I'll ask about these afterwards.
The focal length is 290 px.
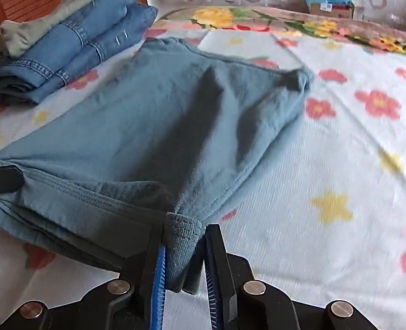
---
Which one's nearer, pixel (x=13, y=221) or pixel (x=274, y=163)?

Pixel (x=13, y=221)

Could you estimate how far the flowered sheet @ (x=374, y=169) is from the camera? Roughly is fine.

251 mm

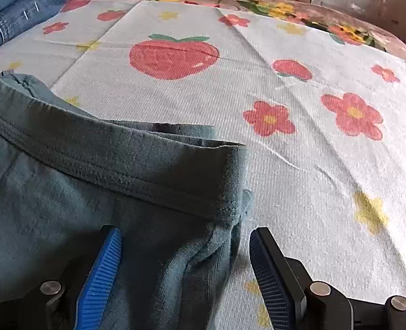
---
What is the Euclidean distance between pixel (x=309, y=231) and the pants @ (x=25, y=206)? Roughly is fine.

141 mm

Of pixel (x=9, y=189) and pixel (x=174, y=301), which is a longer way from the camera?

Pixel (x=9, y=189)

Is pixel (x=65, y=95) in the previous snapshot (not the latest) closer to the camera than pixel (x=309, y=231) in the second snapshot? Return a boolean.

False

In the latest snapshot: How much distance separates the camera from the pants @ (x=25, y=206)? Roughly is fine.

123 mm

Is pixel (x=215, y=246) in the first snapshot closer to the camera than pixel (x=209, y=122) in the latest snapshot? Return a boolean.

True

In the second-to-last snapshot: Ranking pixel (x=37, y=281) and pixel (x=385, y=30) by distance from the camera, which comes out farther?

Pixel (x=385, y=30)

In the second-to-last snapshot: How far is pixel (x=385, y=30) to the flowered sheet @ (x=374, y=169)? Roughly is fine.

1381 mm

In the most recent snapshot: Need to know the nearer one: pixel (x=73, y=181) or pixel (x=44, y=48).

Pixel (x=73, y=181)

